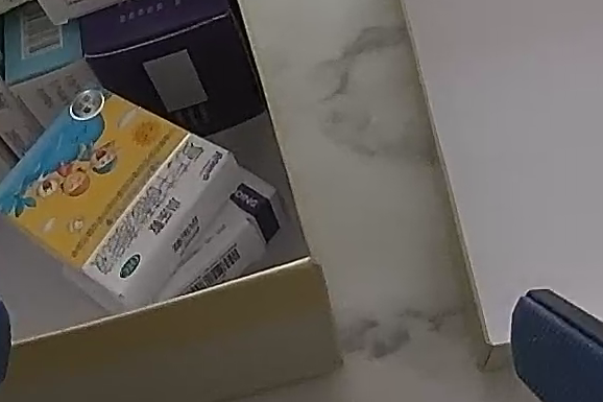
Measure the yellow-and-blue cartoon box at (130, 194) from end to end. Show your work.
Actual size ≈ 7.0 cm
Edge pixels: (66, 266), (187, 132)
Size in pixels = √((187 − 66)² + (266 − 132)²) = 181 px
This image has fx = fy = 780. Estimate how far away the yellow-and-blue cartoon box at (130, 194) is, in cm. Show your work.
Depth = focal length × actual size / size in pixels = 780 × 7.0 / 181 = 30.2 cm
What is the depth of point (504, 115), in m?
0.370
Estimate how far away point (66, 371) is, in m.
0.251
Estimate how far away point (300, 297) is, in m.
0.242
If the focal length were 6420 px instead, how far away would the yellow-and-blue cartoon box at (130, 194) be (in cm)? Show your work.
Depth = focal length × actual size / size in pixels = 6420 × 7.0 / 181 = 248.3 cm
